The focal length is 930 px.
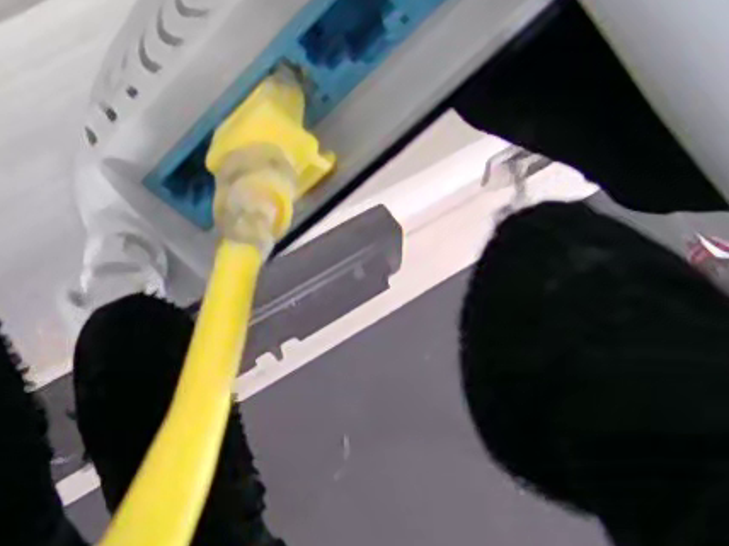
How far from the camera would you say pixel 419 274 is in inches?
23.34

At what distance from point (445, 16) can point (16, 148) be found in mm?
180

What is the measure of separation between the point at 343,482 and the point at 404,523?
0.04 meters

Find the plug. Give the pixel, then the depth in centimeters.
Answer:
(263,159), 13.2 centimeters

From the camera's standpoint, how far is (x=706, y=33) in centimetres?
12.9

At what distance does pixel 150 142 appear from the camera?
0.493 ft

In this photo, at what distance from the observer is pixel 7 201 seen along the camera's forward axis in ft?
0.99

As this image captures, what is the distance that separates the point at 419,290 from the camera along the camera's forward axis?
1.933 ft

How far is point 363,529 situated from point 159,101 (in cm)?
40.2

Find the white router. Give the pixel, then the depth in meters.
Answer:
(229, 16), 0.138 meters

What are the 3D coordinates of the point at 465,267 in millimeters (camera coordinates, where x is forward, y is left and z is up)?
(610, -58, 2)

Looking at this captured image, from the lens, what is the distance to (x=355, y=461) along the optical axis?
526 millimetres

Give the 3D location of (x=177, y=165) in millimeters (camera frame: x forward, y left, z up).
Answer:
(153, 31, 18)

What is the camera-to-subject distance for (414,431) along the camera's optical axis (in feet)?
1.79

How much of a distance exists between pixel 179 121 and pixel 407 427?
417 millimetres

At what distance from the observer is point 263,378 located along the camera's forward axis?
526 millimetres
